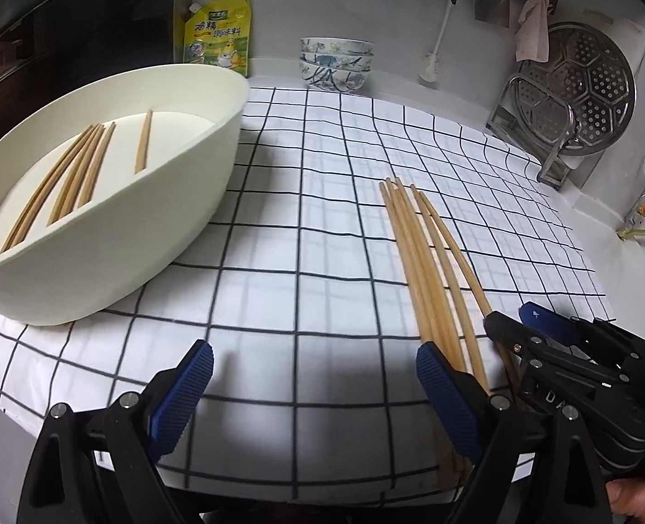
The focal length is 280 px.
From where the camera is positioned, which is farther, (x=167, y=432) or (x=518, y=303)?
(x=518, y=303)

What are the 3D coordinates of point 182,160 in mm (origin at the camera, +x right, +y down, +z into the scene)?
(-59, -44, 103)

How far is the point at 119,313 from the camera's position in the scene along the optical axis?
13.0 cm

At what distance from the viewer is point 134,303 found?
136 mm

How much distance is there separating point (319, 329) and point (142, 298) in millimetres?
106

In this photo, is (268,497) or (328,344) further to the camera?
(328,344)

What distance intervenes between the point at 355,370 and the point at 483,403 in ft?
0.252

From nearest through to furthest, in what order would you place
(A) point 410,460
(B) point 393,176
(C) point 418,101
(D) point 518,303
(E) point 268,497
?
(E) point 268,497
(A) point 410,460
(D) point 518,303
(B) point 393,176
(C) point 418,101

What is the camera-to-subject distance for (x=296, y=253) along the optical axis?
180 millimetres

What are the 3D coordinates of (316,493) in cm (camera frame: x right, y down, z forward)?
(-0.2, 10.2, 9.2)

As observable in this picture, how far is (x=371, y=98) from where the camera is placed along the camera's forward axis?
1.161ft

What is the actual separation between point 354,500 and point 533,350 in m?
0.117

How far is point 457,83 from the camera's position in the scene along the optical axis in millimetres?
460

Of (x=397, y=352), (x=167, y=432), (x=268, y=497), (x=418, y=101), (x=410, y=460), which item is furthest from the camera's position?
(x=418, y=101)

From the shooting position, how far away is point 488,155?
0.366 meters

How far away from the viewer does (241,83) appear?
6.67 inches

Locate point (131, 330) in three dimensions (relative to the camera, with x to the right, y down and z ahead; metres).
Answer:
(-0.106, 0.038, 0.126)

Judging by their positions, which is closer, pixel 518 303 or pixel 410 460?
pixel 410 460

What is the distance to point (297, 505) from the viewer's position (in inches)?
3.51

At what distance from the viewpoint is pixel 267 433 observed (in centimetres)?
10.8

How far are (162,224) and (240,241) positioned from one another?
66 millimetres

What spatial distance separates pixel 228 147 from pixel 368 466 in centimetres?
18.4

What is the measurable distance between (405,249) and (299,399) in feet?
0.420
